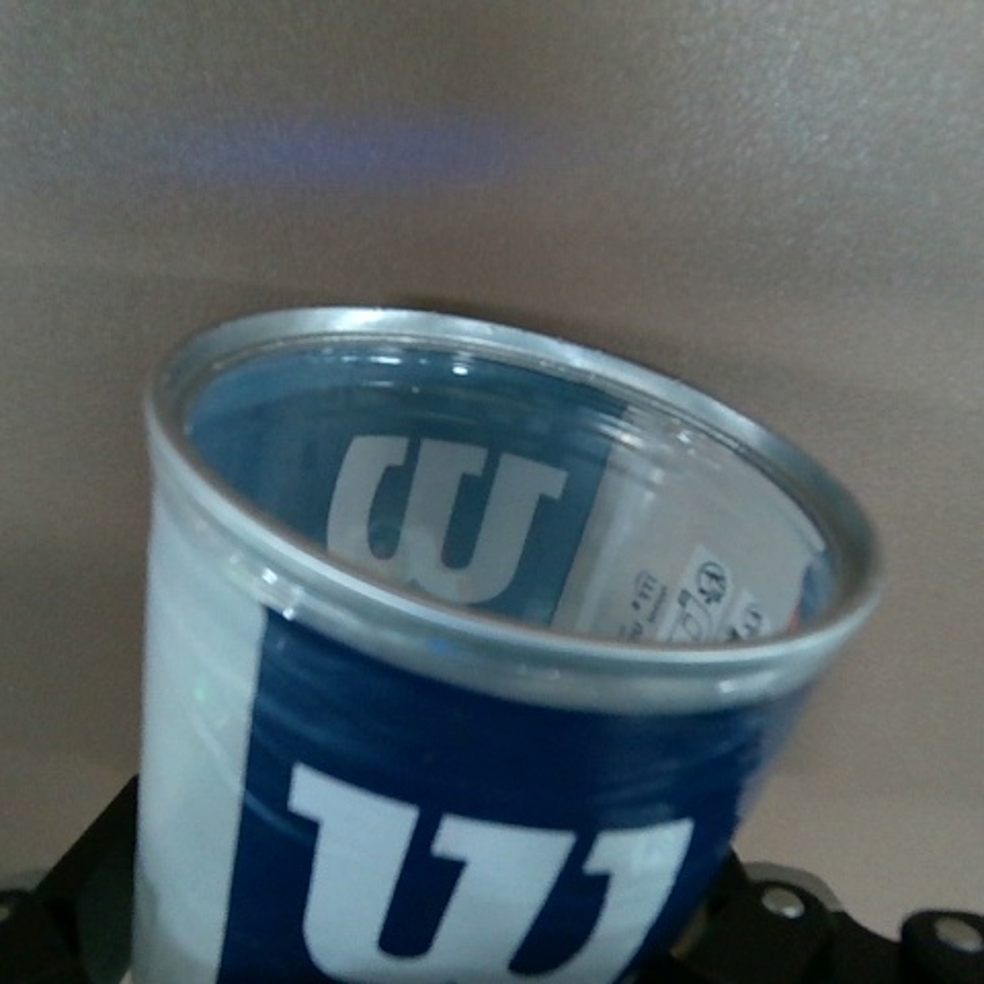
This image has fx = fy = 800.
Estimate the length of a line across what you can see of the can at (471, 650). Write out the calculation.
True size ≈ 8.7 cm
Edge pixels: (146, 642), (826, 660)
Size in the image = √((826 - 146)² + (660 - 642)²) = 680 px
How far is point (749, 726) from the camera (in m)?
0.09
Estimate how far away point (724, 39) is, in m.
0.11
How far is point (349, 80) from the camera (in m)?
0.11
